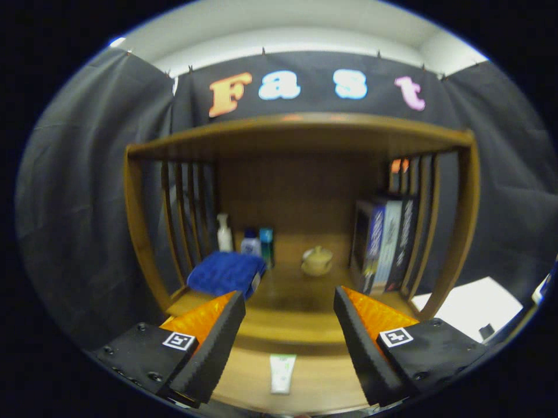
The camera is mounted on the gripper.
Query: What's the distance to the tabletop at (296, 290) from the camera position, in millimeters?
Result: About 458 mm.
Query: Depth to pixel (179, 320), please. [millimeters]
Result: About 82 mm.
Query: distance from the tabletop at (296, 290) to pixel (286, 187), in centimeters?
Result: About 36.1 cm.
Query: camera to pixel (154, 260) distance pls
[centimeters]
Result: About 33.3 cm.
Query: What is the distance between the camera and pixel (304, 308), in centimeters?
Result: About 37.7 cm.
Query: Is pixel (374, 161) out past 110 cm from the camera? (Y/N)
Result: N.
